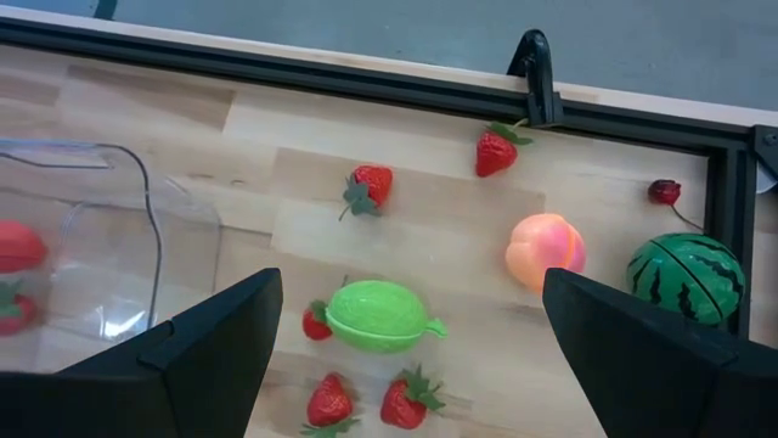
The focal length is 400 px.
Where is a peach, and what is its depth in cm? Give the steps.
Position in the image: (547, 247)
Endpoints: (508, 269), (576, 232)
Size in the image = sqrt((576 - 508)^2 + (269 - 232)^2) = 77 px
True size ≈ 5.2 cm
Depth = focal length * true size / size in the image = 400 * 5.2 / 77 = 27.0 cm
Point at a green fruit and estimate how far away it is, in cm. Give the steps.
Position in the image: (379, 321)
Endpoints: (327, 316), (428, 316)
Size in the image = 428 - 327 = 101 px
True size ≈ 7.0 cm
Depth = focal length * true size / size in the image = 400 * 7.0 / 101 = 27.7 cm
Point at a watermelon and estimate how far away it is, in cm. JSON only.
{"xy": [685, 273], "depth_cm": 23.7}
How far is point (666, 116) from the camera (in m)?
0.29
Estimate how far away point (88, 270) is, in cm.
33.4
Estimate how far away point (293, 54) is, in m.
0.34
